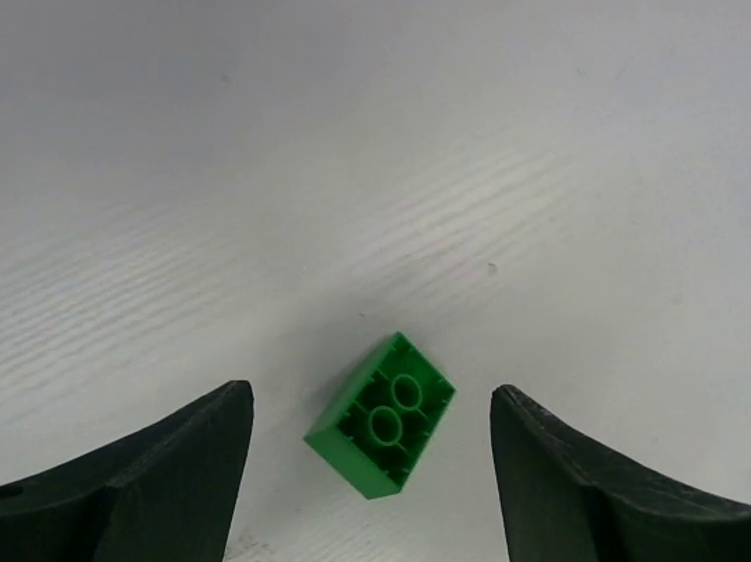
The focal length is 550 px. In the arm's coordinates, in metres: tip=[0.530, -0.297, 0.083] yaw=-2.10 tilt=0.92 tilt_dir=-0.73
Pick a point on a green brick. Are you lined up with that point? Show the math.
Green brick: pixel (381, 431)
Where the gripper would land if it went straight down: (345, 384)
Error right in the image: about 0.011 m
Error up in the image: about -0.015 m
Image right, in the arm's axes = (cos(yaw), sin(yaw)) = (cos(-2.10), sin(-2.10)) = (-0.505, -0.863)
Image up, in the arm's axes = (-sin(yaw), cos(yaw)) = (0.863, -0.505)
Move = error right * image right + error up * image up = 0.011 * (-0.505, -0.863) + (-0.015) * (0.863, -0.505) = (-0.018, -0.002) m
New position = tip + move = (0.530, -0.297) + (-0.018, -0.002) = (0.512, -0.299) m
Length of the move = sqrt((-0.018)^2 + (-0.002)^2) = 0.018 m
Lined up (within 0.02 m)? 0.018 < 0.02, so yes
